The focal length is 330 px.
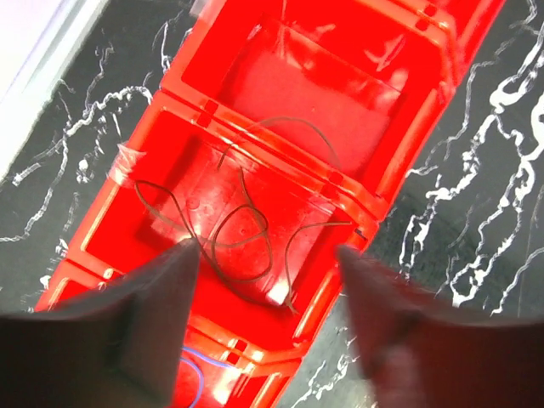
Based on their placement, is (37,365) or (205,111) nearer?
(37,365)

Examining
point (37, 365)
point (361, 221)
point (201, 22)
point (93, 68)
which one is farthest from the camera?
point (93, 68)

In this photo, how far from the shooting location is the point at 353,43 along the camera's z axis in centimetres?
25.5

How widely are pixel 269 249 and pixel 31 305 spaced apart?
22.1cm

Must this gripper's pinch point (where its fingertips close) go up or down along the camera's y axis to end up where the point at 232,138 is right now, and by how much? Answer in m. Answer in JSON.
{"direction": "up", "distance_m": 0.062}

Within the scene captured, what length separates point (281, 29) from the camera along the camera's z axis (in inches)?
10.94

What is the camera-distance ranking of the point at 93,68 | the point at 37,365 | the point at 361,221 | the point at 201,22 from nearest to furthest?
1. the point at 37,365
2. the point at 201,22
3. the point at 361,221
4. the point at 93,68

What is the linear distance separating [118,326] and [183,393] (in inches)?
9.06

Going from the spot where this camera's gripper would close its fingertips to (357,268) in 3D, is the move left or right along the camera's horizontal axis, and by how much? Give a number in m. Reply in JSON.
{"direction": "right", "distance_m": 0.036}

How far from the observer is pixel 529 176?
0.29m

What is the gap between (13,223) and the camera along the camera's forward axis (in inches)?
10.93

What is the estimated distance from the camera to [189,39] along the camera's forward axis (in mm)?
202

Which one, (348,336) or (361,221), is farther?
(348,336)

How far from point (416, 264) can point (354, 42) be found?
0.19 m

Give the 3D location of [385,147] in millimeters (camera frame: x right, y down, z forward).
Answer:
(90, -48, 265)

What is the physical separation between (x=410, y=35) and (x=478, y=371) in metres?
0.21

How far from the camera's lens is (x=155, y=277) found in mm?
117

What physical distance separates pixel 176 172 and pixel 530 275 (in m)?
0.33

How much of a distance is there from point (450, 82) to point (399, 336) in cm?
21.7

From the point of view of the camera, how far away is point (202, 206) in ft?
0.92

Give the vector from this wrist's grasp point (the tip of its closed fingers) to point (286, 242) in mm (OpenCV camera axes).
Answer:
(14, 11, 135)

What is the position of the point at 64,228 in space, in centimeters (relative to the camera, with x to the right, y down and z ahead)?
(-17.8, 1.8, 27.9)

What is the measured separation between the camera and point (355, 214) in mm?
215

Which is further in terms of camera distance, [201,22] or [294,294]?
[294,294]

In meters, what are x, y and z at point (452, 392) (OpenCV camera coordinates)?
(0.038, 0.040, 0.070)

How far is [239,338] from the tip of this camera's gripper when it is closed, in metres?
0.09

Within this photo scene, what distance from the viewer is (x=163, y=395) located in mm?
122
